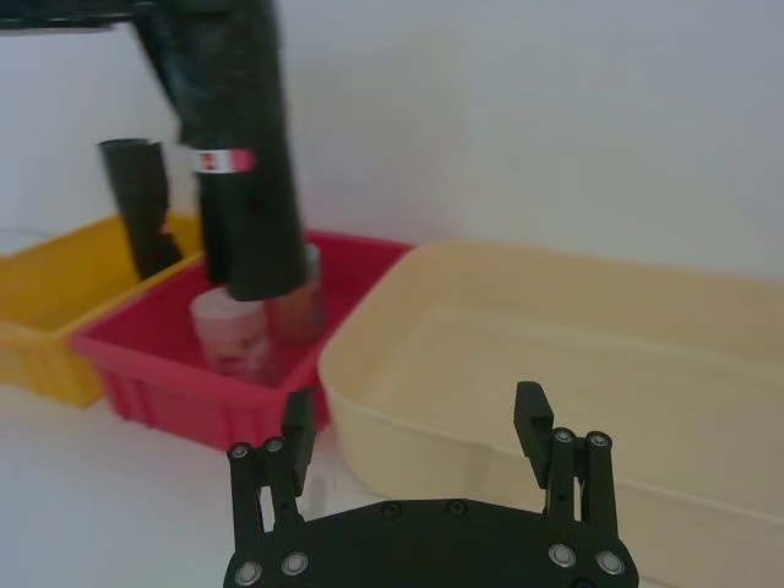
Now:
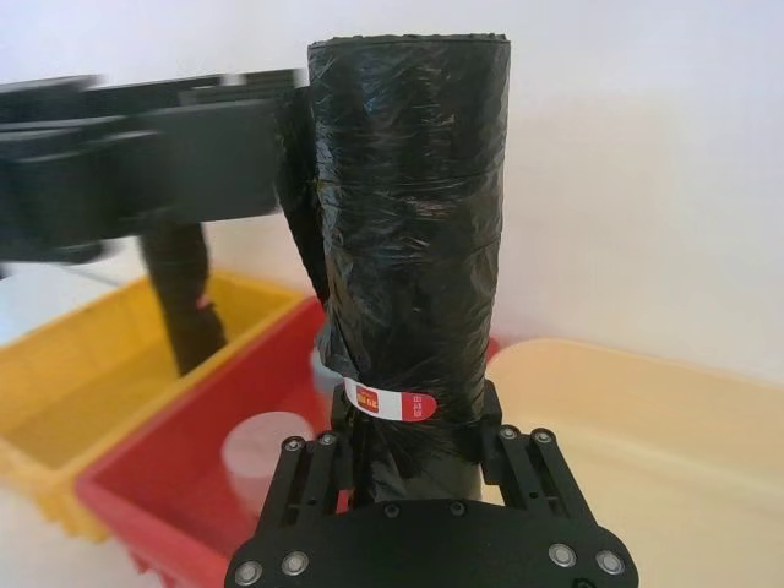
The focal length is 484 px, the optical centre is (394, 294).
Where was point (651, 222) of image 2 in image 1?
[466, 128]
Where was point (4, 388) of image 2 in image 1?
out of view
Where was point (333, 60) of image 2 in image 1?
moved
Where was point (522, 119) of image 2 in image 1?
[364, 56]
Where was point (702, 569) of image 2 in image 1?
[522, 375]
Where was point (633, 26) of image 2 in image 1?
out of view
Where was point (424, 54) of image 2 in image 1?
out of view
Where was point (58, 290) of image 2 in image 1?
out of view
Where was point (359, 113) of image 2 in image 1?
moved
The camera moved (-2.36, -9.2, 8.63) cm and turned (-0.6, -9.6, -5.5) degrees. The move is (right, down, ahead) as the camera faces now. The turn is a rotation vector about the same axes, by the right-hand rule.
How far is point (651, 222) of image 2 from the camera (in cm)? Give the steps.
Same point in image 1: (466, 128)
Lens distortion: small
Corrected for the turn = (466, 128) rotated by (0.6, 9.6, 5.5) degrees = (569, 127)
Parallax in y = 127 − 222 = -95 px
Pixels from centre = 127 − 294 = -167 px
Depth = (focal length × move down − pixels from centre × move ahead) / parallax = (484 × (-9.2) − (-167) × 8.63) / (-95) = (-4452.8 − (-1441.21)) / (-95) = -3011.59 / (-95) = 31.7 cm
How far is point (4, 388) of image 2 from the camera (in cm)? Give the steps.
Same point in image 1: out of view, so can't triangulate
Depth by eye ≈ 38.5 cm
